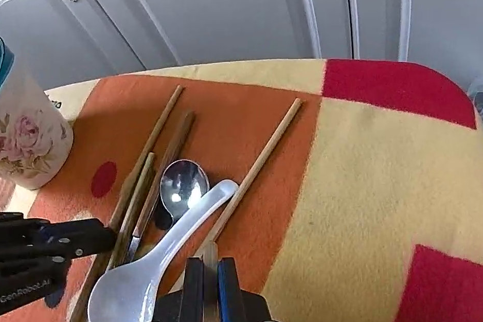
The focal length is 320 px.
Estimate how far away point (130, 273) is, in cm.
20.9
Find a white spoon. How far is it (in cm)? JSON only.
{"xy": [121, 304], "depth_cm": 20.4}
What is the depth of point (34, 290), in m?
0.142
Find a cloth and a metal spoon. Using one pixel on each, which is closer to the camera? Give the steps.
Cloth: pixel (372, 230), depth ≈ 17.4 cm
Metal spoon: pixel (183, 183), depth ≈ 21.7 cm
Comparison: 17.4 < 21.7
Answer: cloth
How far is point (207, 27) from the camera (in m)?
0.526
